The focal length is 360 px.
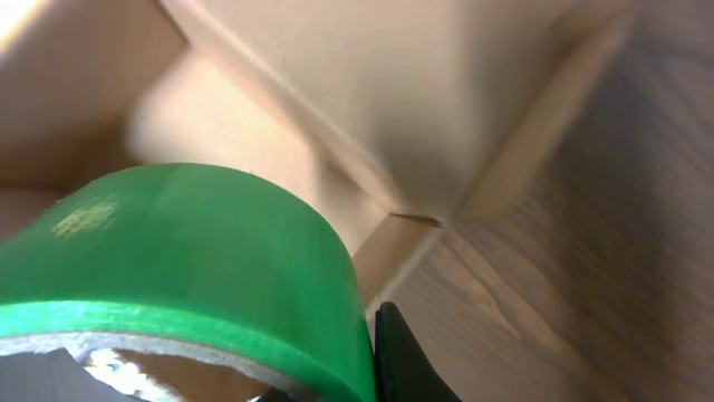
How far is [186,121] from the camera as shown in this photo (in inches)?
9.98

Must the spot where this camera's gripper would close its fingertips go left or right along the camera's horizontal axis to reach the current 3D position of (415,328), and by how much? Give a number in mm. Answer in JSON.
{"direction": "right", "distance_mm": 47}

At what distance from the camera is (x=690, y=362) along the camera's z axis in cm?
29.3

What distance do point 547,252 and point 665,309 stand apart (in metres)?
0.113

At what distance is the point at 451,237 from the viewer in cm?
27.4

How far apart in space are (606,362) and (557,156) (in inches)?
6.65

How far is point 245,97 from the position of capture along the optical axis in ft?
0.844

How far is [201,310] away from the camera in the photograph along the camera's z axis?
0.173ft

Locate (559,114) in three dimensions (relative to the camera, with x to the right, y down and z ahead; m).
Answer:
(0.162, -0.067, 0.282)

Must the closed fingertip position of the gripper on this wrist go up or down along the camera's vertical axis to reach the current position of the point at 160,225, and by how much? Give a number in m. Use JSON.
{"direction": "up", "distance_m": 0.030}

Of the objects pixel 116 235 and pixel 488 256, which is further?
pixel 488 256

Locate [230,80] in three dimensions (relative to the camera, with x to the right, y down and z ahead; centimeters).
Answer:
(-8.7, -8.4, 25.6)

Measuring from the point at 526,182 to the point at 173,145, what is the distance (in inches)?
10.33

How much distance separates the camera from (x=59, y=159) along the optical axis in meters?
0.221

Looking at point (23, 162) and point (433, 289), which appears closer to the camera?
point (23, 162)

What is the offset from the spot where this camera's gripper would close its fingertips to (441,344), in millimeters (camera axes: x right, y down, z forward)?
(67, 75, 179)

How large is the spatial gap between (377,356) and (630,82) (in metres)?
0.333

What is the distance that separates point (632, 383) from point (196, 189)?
365 millimetres

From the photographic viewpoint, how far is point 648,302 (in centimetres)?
28.9

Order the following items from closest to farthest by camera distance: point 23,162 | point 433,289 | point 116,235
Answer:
point 116,235
point 23,162
point 433,289

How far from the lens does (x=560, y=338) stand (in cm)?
28.2

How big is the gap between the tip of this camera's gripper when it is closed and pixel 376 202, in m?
0.173

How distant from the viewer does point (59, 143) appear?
0.211 meters

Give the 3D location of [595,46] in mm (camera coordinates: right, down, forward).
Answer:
(192, -122, 285)

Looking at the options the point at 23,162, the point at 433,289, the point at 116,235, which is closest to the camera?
the point at 116,235

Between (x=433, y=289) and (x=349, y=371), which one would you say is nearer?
(x=349, y=371)

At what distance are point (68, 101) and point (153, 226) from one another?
0.604ft
